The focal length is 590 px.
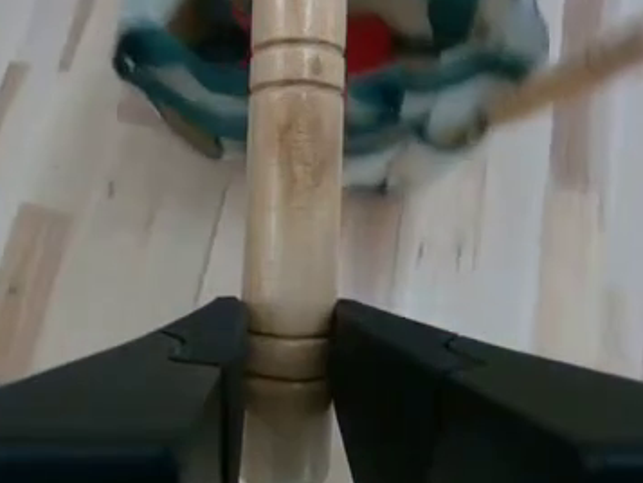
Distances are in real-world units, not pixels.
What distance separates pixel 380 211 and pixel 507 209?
90 millimetres

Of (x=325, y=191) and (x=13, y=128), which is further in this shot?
(x=13, y=128)

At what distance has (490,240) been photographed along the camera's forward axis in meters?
0.426

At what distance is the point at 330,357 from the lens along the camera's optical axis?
9.7cm

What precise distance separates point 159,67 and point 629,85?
376 millimetres

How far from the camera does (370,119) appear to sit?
0.937 ft

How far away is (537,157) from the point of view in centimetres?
44.9

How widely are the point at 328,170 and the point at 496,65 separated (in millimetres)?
225

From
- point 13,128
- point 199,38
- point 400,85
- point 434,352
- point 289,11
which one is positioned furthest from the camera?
point 13,128

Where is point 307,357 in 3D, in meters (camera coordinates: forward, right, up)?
(0.097, -0.003, -0.019)

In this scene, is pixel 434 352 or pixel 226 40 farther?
pixel 226 40

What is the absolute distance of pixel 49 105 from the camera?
38.8cm

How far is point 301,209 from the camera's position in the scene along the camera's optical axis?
3.75 inches

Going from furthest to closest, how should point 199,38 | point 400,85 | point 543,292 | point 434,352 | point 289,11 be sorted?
point 543,292
point 199,38
point 400,85
point 289,11
point 434,352

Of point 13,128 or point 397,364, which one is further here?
point 13,128

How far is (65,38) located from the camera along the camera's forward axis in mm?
403

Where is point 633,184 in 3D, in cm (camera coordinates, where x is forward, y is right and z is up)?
(45.8, 22.1, 4.2)

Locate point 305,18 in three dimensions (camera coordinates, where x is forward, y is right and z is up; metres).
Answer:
(0.095, -0.003, 0.036)

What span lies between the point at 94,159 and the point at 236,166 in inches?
3.89

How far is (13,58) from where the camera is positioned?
391 mm

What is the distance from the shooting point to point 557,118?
0.462 meters

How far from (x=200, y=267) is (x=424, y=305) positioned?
5.92 inches

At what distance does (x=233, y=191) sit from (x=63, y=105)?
5.36 inches
